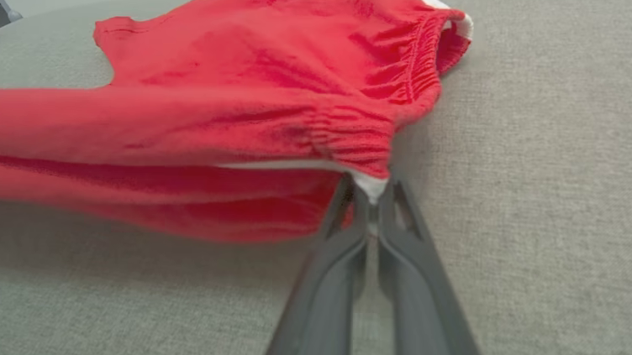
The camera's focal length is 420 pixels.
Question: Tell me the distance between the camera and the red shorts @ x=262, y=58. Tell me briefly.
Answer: Approximately 25 centimeters.

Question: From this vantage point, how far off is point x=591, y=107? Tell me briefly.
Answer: Maybe 18 centimeters.

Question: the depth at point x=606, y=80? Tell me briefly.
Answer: Looks like 20 centimeters.

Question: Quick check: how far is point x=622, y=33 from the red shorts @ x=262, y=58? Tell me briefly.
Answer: Approximately 23 centimeters.

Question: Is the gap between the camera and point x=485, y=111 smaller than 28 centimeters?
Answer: Yes.

